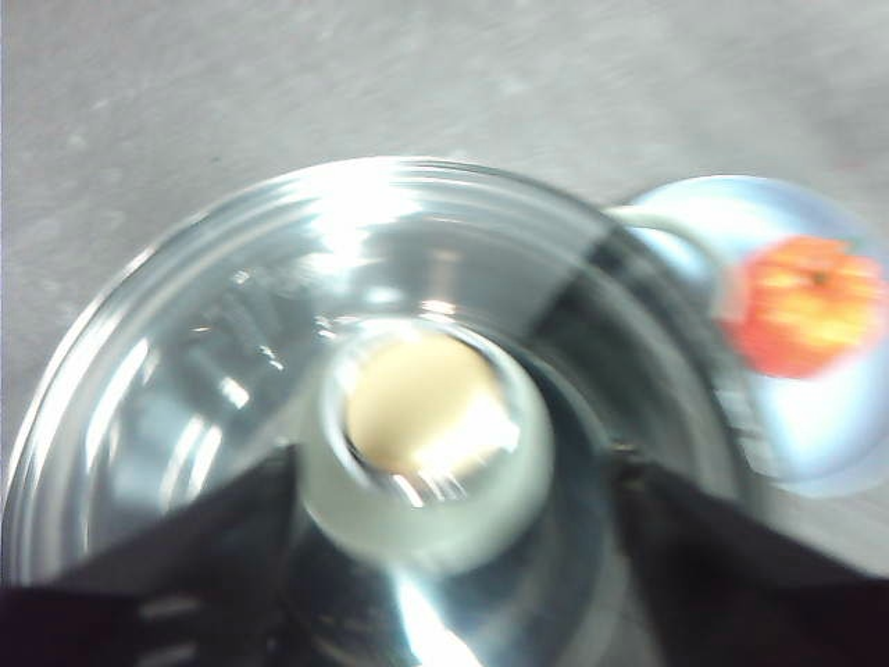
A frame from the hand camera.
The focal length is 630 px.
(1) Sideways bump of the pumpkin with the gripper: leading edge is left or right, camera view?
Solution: right
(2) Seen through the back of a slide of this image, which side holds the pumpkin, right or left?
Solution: left
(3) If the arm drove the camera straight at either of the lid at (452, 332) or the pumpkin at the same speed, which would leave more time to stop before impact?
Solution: the pumpkin
